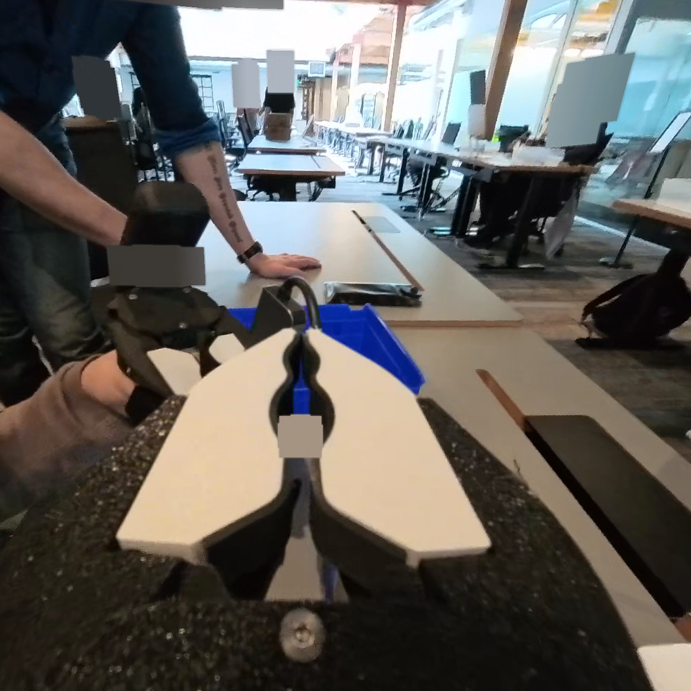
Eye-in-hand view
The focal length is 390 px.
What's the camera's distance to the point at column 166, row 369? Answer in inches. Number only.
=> 9.1
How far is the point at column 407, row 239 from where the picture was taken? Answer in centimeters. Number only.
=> 134.5
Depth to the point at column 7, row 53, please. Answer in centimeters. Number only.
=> 57.3
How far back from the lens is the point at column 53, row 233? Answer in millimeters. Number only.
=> 777
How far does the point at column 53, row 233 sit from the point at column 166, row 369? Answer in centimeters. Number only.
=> 79.0
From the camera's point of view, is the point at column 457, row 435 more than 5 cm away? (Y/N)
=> Y
